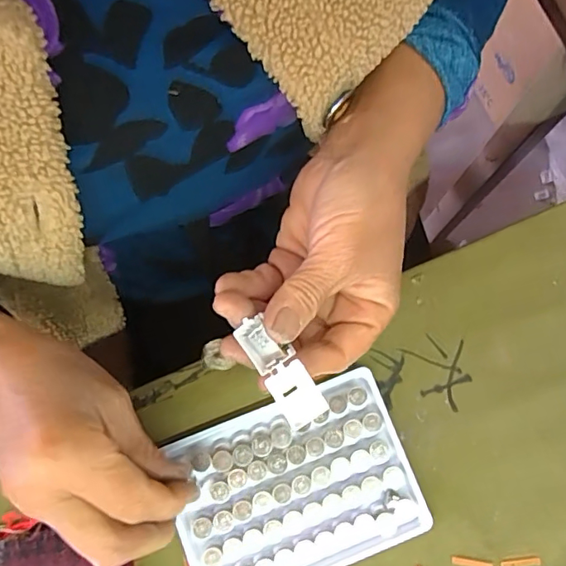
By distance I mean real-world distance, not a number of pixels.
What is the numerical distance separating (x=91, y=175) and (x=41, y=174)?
0.086ft

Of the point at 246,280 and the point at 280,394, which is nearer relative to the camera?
the point at 280,394

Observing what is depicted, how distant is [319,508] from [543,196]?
1.049 m

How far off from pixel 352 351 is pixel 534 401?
0.119m

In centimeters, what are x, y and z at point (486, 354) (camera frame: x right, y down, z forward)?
(11.9, 4.2, 28.8)

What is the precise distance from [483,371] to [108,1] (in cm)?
26.4

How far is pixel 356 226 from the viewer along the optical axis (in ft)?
0.786

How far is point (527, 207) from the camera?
113.3 cm

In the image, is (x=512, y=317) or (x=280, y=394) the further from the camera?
(x=512, y=317)

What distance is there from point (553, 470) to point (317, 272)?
17.8 centimetres

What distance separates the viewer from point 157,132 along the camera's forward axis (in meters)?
0.261

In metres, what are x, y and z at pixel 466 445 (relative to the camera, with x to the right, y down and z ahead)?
(0.104, 0.093, 0.278)

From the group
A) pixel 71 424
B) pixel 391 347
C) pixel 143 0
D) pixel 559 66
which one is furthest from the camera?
pixel 559 66

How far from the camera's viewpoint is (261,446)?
0.272 metres

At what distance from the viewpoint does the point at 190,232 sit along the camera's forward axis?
380 mm

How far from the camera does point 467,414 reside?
281 mm

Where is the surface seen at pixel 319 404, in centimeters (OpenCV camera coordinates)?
(1.7, 5.5, 22.4)

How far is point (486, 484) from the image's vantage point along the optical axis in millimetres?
272

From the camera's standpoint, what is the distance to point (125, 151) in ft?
0.857

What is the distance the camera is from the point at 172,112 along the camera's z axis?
0.847 ft

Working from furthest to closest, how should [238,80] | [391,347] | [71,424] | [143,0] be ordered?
[391,347] > [238,80] > [143,0] > [71,424]

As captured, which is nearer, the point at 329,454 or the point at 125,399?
the point at 125,399

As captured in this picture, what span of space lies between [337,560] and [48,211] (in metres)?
0.233
